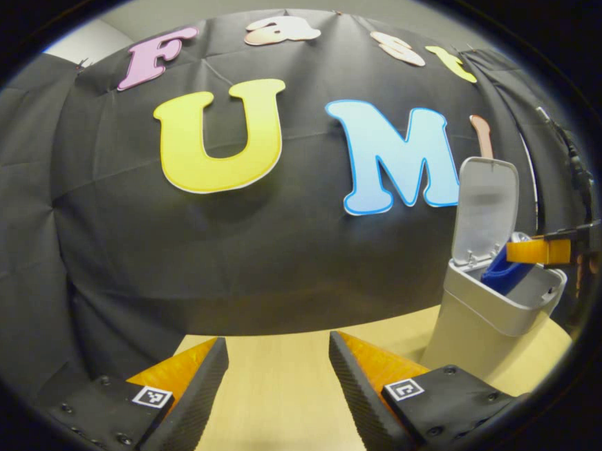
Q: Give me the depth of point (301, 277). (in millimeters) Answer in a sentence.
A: Point (301, 277) is at a depth of 515 mm.
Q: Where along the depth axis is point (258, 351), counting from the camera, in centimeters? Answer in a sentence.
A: From where the picture was taken, point (258, 351) is about 48.0 cm away.
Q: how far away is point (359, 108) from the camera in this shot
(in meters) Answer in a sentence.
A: The range from the camera to point (359, 108) is 0.480 m.
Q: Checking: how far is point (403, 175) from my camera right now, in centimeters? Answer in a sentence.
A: The camera sees point (403, 175) at a depth of 49.9 cm.
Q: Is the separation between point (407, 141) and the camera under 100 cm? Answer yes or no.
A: yes
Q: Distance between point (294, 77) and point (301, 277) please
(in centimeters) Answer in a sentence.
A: The straight-line distance between point (294, 77) and point (301, 277) is 59.7 cm.
